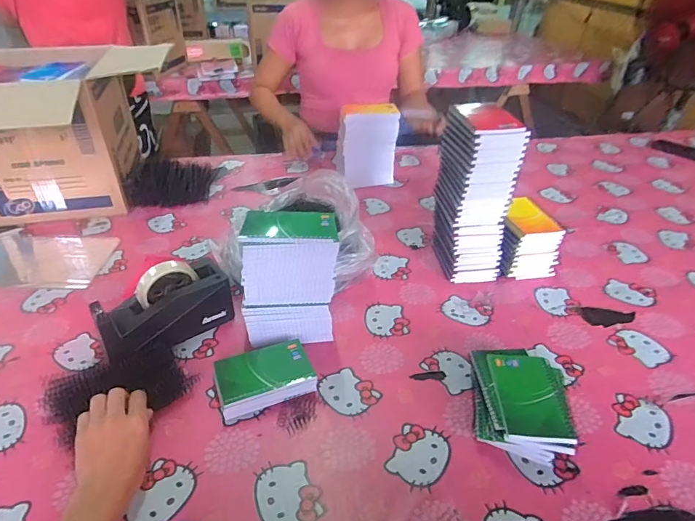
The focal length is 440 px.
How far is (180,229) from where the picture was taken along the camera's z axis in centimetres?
97.9

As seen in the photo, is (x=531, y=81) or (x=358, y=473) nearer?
(x=358, y=473)

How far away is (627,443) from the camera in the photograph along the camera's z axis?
603mm

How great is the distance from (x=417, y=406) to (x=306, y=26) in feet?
3.57

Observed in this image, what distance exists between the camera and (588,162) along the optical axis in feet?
4.43

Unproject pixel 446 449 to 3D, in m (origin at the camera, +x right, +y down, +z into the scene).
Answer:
(0.127, 0.246, 0.570)

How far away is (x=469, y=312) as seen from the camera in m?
0.80

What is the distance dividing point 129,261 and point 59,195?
0.26m

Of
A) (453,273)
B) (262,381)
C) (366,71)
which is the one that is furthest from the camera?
(366,71)

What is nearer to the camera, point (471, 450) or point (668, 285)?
point (471, 450)

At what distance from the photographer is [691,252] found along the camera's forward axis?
996mm

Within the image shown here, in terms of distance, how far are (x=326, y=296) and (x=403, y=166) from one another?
74.3cm

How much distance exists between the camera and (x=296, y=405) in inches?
24.15

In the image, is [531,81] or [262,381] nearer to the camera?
[262,381]

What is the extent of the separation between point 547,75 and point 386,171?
5.982 feet

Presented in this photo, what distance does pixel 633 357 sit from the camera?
734 millimetres

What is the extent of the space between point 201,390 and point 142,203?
601mm

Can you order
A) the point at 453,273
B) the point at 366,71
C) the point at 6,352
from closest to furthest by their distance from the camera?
the point at 6,352
the point at 453,273
the point at 366,71

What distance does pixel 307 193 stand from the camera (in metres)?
0.94

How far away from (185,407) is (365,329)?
307 mm

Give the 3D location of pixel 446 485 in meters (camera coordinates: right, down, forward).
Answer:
(0.121, 0.276, 0.536)

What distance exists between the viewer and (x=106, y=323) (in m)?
0.63

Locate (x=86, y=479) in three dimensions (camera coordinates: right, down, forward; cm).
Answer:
(-28.1, 23.6, 45.7)
